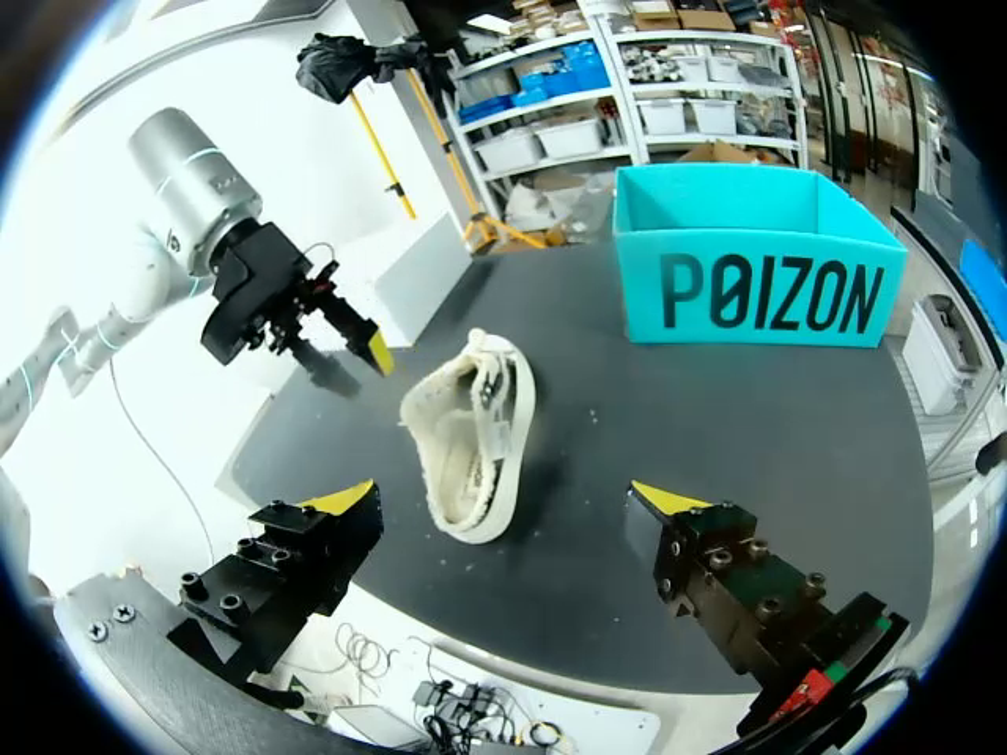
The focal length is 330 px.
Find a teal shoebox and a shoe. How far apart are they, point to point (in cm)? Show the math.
Teal shoebox: at (735, 252), depth ~ 26.4 cm
Shoe: at (480, 394), depth ~ 32.5 cm
Offset across the image ~ 29.6 cm
Depth offset = 32.5 - 26.4 = 6.1 cm
Total distance = sqrt(offset across the image**2 + depth offset**2) = sqrt(29.6**2 + 6.1**2) = 30.2 cm
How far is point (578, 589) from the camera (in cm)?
23.8
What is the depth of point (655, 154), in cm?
168.3
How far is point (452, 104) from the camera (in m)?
1.794
